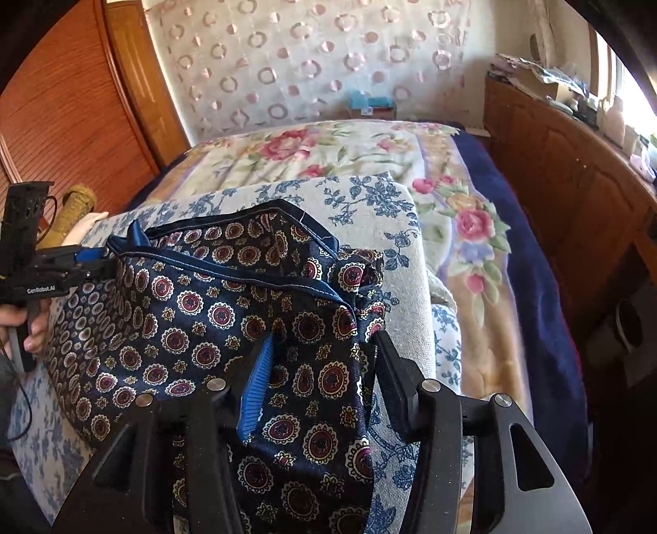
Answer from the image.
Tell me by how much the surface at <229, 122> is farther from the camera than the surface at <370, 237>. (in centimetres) 151.7 cm
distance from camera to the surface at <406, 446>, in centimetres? 8.7 cm
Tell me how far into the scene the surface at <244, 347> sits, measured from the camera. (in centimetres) 11.7 cm
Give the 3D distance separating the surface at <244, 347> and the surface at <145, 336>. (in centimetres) 6.4 cm
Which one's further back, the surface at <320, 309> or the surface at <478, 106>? The surface at <478, 106>
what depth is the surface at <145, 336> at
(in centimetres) 11.7 cm
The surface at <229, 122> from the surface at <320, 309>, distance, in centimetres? 214.4 cm
